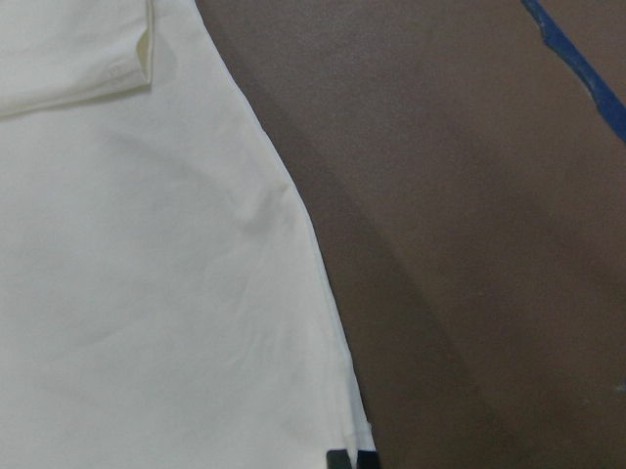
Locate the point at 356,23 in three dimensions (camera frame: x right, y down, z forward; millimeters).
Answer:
(22, -107, 231)

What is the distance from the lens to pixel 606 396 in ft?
0.553

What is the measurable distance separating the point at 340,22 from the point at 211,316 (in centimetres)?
16.1

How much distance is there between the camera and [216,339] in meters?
0.204

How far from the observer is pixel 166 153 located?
0.234 metres

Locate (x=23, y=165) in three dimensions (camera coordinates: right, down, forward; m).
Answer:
(-0.162, -0.038, 0.252)

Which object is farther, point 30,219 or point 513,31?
point 30,219

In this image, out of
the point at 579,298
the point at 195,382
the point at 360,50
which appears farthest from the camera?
the point at 360,50

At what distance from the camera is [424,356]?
18.5cm

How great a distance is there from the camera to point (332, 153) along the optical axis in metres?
0.216

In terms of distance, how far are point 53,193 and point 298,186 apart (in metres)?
0.136

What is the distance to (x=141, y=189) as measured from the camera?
0.231 metres

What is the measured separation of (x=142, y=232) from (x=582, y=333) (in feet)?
0.657

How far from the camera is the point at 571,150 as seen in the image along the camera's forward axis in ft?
0.635

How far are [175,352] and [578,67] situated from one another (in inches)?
8.76

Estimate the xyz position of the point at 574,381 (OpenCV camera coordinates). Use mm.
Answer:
(99, 57, 172)

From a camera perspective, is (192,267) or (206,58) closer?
(192,267)

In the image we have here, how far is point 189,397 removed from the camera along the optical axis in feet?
0.655

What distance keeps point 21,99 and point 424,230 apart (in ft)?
0.794

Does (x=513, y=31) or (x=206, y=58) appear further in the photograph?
(x=206, y=58)

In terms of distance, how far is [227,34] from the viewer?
246mm

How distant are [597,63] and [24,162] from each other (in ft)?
0.968

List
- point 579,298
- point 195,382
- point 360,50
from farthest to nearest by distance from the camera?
point 360,50
point 195,382
point 579,298
